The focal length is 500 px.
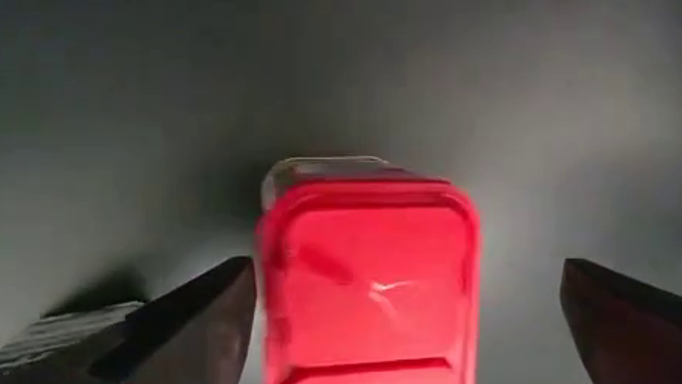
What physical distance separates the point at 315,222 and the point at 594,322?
0.059 m

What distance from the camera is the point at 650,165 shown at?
213 mm

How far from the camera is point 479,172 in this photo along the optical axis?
203 mm

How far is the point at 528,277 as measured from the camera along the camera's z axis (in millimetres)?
211

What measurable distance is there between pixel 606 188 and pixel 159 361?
0.660 feet

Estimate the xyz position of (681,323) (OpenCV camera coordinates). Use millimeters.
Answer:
(51, 20, 71)

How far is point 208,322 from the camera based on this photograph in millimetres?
86

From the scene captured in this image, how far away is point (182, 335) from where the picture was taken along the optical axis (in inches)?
3.00

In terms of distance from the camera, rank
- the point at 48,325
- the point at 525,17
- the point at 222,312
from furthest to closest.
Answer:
the point at 525,17, the point at 48,325, the point at 222,312

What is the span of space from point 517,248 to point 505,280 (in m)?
0.015

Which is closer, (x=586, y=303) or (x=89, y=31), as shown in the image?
(x=586, y=303)

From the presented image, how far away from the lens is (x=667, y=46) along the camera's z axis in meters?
0.208

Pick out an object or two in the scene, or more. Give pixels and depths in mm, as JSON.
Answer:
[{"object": "red tin", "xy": [369, 317], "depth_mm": 113}]

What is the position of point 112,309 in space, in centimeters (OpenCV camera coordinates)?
(-7.9, 4.1, 17.6)

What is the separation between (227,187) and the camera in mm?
191

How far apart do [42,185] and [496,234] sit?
6.94 inches

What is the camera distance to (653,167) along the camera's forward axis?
213mm

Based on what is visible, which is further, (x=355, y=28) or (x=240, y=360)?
(x=355, y=28)
